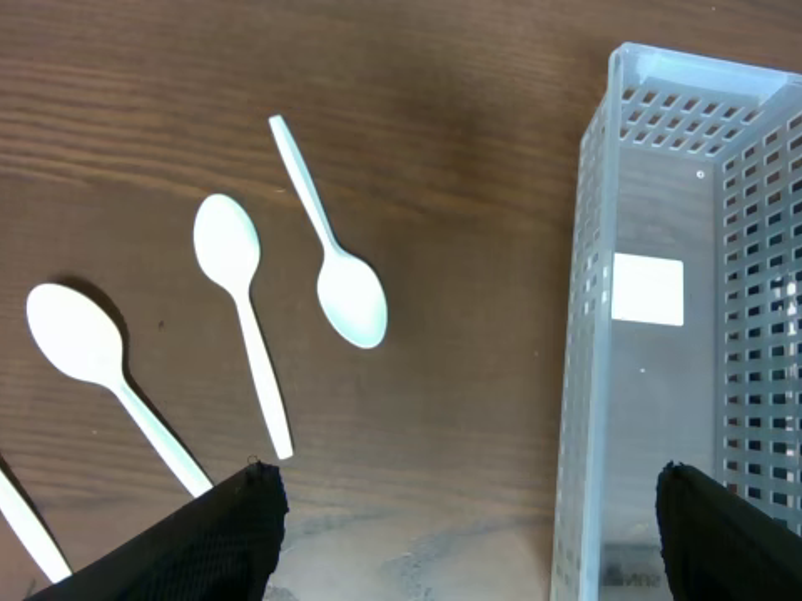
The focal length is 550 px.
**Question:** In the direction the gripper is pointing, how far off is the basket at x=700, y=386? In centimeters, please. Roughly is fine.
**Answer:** 23

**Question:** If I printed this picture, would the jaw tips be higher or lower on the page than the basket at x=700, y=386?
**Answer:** lower

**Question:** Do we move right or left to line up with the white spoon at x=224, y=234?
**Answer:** left

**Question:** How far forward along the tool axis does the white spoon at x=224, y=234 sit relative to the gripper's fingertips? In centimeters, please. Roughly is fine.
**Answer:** 25

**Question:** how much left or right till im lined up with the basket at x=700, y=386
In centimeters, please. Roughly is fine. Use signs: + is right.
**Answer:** 16

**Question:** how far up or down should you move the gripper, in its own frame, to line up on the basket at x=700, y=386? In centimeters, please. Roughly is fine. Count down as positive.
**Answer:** 14

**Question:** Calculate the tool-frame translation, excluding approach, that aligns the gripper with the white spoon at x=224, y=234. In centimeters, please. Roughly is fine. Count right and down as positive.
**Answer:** [-15, 4]

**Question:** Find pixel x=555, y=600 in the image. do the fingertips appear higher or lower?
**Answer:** higher

